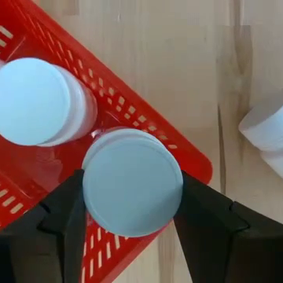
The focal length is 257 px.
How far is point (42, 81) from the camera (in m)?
0.102
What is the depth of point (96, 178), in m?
0.088
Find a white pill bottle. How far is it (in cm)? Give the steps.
Position in the image: (132, 182)
Edges: (83, 182), (182, 182)
Size in pixels = 182 - 83 = 99 px
Real size ≈ 3.5 cm
Depth = focal length * real size / size in pixels = 257 * 3.5 / 99 = 9.1 cm
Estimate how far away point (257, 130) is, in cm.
13.8
